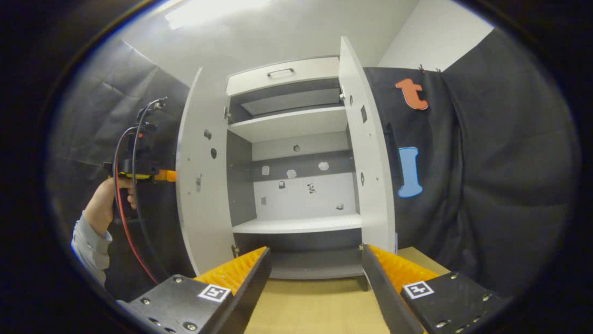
- the closed drawer camera distance: 63 centimetres.
